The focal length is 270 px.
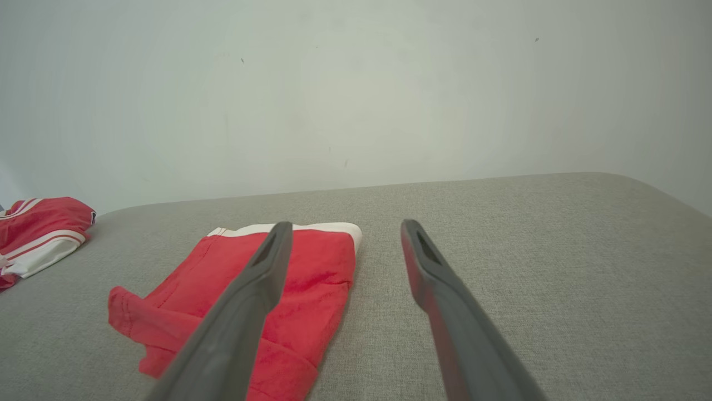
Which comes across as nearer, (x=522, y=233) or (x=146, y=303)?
(x=146, y=303)

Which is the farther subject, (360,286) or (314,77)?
(314,77)

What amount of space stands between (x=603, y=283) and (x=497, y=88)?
43.5 centimetres

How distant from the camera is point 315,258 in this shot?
240 mm

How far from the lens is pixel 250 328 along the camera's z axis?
72mm

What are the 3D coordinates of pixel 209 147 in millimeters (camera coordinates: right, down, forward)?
(-370, -182, 672)

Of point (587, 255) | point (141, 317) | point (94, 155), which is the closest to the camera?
point (141, 317)

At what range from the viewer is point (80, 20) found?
57.7cm

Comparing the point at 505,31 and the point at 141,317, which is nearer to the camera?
the point at 141,317

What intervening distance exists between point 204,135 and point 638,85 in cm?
91.7

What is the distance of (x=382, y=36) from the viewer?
51.1 cm

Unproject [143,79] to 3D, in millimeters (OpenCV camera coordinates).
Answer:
(-507, -331, 619)

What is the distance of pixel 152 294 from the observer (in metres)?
0.232

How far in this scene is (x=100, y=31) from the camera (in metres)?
0.582

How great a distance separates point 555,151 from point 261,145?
648 millimetres

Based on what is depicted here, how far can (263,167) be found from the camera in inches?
26.57

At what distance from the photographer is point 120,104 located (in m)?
0.657

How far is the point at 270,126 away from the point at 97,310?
1.551ft

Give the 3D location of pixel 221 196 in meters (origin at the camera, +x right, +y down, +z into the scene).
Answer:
(-0.373, -0.064, 0.734)

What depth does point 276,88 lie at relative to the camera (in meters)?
0.583

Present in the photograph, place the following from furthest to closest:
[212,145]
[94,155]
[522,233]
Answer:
[94,155] → [212,145] → [522,233]

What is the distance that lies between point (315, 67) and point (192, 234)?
15.78 inches

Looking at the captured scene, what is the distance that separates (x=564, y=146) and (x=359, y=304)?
570 millimetres
